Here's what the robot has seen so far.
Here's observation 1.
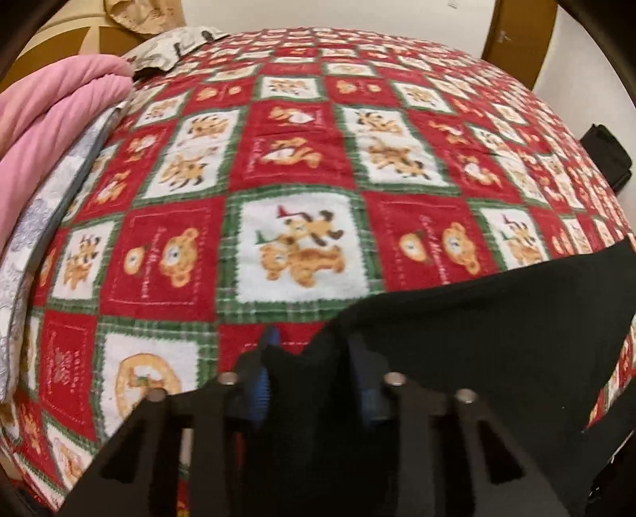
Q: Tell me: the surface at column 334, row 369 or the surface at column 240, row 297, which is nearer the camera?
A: surface at column 334, row 369
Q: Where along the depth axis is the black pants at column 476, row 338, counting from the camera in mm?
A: 116
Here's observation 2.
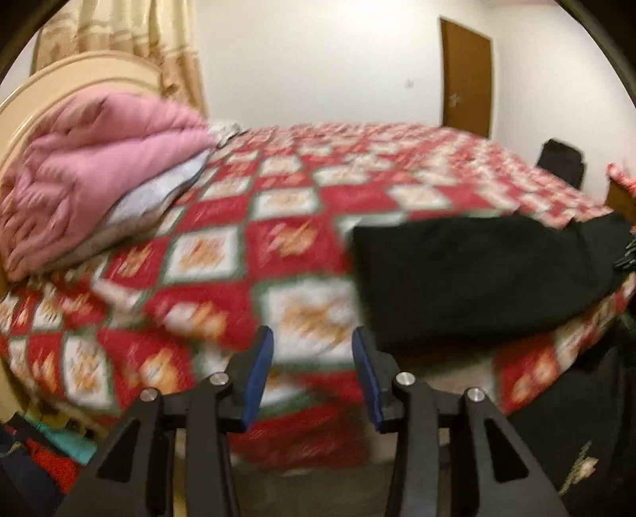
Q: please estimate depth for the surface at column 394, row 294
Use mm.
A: 173
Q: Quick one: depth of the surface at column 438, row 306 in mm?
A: 163
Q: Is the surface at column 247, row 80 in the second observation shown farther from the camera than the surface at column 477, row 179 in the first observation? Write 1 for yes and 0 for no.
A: 1
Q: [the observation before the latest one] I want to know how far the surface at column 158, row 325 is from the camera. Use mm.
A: 122
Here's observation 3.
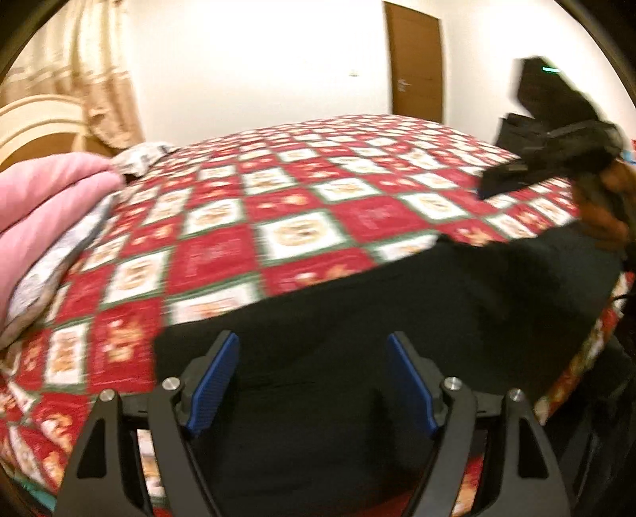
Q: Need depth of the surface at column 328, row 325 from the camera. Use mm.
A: 150
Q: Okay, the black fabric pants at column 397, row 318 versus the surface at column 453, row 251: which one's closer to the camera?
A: black fabric pants at column 397, row 318
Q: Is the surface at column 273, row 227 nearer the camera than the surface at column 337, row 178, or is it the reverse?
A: surface at column 273, row 227
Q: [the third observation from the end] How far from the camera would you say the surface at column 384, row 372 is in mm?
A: 82
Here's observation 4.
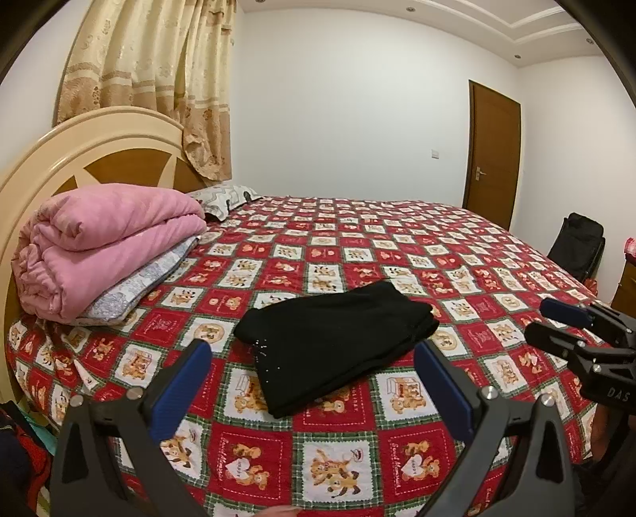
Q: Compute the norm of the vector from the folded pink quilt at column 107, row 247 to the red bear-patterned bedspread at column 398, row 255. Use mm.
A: 730
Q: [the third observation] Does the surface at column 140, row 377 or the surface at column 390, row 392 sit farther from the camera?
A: surface at column 140, row 377
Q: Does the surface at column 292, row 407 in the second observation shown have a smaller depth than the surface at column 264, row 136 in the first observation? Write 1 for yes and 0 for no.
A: 1
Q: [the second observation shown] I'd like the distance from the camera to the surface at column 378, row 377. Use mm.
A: 77
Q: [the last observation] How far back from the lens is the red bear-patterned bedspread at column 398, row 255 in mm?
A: 685
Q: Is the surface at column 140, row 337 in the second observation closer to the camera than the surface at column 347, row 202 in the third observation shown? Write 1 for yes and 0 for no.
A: 1
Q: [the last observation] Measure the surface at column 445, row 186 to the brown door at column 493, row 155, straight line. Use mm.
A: 823
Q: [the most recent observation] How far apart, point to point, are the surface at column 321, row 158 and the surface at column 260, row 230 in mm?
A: 1683
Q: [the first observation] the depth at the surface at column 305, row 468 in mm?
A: 86
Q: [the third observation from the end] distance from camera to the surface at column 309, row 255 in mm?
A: 229
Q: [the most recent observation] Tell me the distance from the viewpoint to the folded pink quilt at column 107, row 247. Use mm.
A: 344
